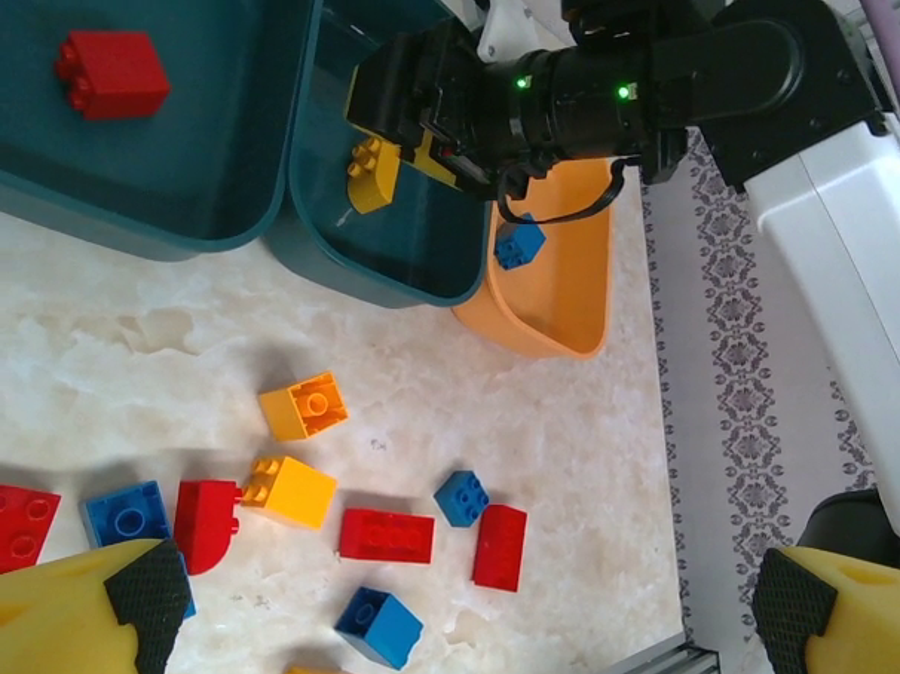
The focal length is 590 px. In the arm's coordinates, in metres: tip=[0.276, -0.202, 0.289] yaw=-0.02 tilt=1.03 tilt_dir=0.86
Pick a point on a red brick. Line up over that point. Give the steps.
Red brick: at (112, 74)
Going straight down, the gripper lands at: (51, 534)
Error right in the image ~ -0.020 m (as if seen from straight overhead; perspective puts the point's pixel right of the landing spot)
Error up in the image ~ 0.228 m
Image right, in the arm's axes = (cos(yaw), sin(yaw)) = (cos(-0.02), sin(-0.02)) = (1.000, -0.020)
Image up, in the arm's axes = (-sin(yaw), cos(yaw)) = (0.020, 1.000)
Move = error right * image right + error up * image up = -0.020 * (1.000, -0.020) + 0.228 * (0.020, 1.000) = (-0.015, 0.228) m
Goal = tip + move = (0.276, -0.202) + (-0.015, 0.228) = (0.261, 0.026) m
Length of the move = sqrt((-0.015)**2 + 0.228**2) = 0.228 m
Lined up to begin with (within 0.02 m)? 0.228 >= 0.02, so no
